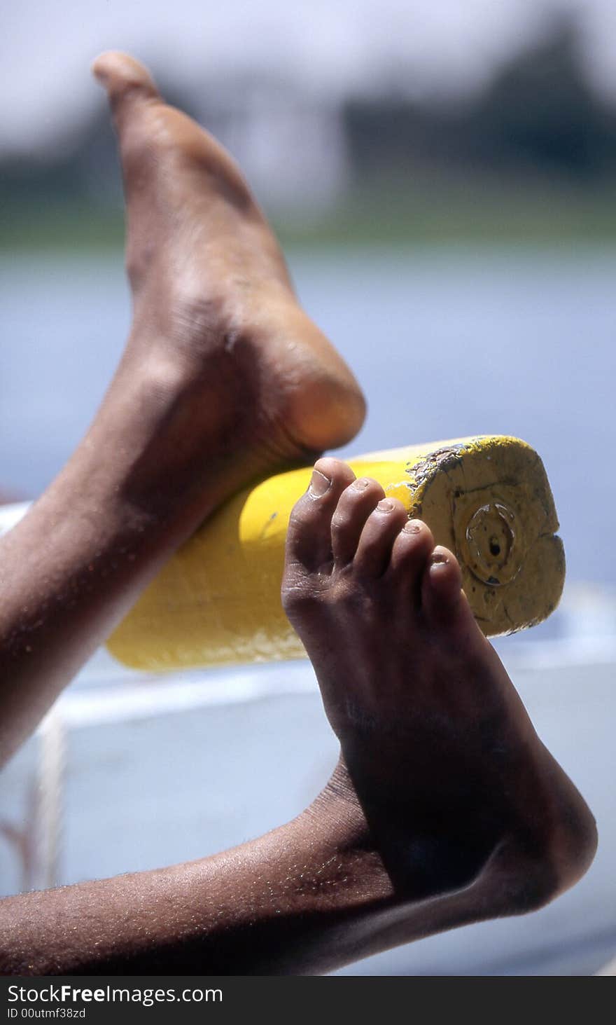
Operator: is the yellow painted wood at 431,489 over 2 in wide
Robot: yes
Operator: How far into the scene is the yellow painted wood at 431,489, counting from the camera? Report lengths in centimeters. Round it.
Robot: approximately 68 cm
